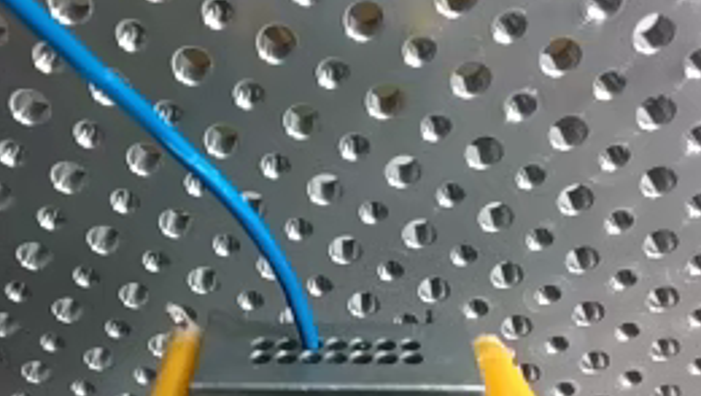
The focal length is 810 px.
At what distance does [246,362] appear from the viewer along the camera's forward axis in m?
0.116

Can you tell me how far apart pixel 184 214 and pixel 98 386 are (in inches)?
2.83

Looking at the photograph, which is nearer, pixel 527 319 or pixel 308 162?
pixel 308 162

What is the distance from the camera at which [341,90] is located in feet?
0.619

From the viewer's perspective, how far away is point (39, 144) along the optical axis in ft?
0.638

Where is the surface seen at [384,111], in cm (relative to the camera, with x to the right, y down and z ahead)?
(0.8, -2.0, 19.4)

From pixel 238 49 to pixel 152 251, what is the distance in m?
0.065

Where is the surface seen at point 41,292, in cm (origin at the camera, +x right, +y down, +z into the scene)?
(-8.5, 2.6, 22.1)

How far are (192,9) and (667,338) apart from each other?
161mm

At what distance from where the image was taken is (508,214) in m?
0.213

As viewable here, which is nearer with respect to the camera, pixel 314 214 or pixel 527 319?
pixel 314 214

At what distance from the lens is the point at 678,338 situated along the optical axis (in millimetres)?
236

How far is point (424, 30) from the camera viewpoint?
0.181 meters

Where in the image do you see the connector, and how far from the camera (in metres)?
(332, 383), 0.111 metres

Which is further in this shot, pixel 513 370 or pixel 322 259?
pixel 322 259

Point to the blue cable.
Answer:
(95, 68)

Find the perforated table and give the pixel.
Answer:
[629, 98]

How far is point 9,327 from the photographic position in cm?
23.1

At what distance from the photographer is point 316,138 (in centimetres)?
19.5

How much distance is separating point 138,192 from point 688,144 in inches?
5.33
